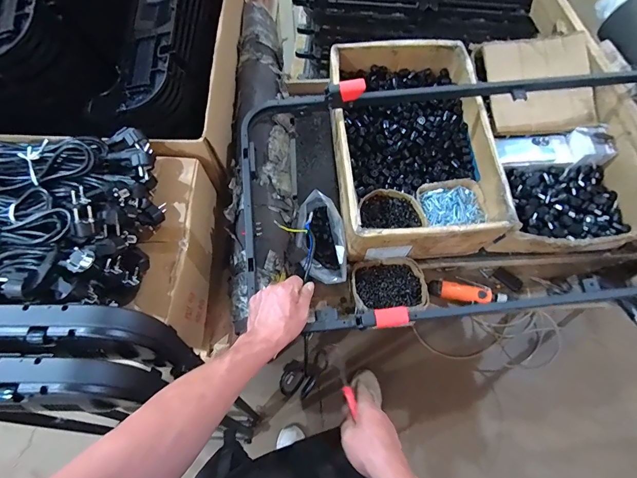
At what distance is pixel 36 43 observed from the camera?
1.837ft

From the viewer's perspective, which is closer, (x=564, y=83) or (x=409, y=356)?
(x=564, y=83)

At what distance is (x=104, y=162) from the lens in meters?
0.596

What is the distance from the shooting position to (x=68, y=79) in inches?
24.50

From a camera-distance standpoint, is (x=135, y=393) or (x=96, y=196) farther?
(x=96, y=196)

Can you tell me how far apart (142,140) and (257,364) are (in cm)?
44.1

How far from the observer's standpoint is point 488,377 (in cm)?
142.5

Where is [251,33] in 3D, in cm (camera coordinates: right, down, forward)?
(-16.7, -51.6, 86.4)

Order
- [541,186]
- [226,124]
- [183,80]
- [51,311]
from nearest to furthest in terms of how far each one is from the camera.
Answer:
[51,311], [183,80], [226,124], [541,186]

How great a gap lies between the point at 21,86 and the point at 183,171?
0.292 metres

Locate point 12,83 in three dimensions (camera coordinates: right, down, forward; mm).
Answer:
(-520, -263, 583)

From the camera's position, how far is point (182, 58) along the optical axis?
69.8 cm

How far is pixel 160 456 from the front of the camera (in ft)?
1.189

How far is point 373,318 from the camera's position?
573 millimetres

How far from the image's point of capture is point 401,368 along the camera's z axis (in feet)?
4.605

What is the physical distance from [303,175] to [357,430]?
65.5cm

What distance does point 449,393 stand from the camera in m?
1.345

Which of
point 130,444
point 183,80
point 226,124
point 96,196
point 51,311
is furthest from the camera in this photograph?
point 226,124

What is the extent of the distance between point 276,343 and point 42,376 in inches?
11.39

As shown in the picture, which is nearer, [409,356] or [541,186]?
[541,186]

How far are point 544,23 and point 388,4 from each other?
646mm

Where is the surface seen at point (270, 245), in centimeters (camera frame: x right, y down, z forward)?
(-9.6, 1.3, 68.4)

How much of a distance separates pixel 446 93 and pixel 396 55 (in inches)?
8.34
